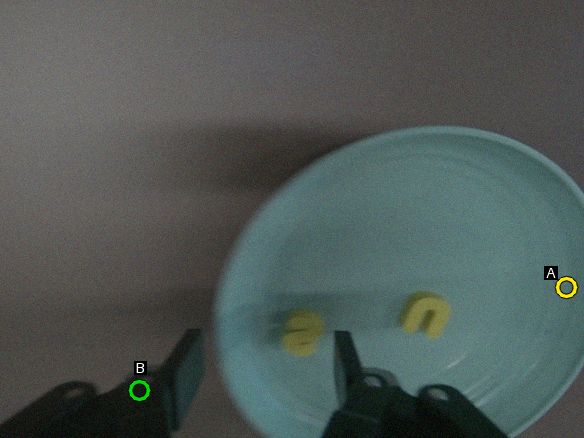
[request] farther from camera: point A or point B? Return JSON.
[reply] {"estimate": "point A"}
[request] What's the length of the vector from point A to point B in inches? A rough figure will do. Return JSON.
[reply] {"estimate_in": 8}
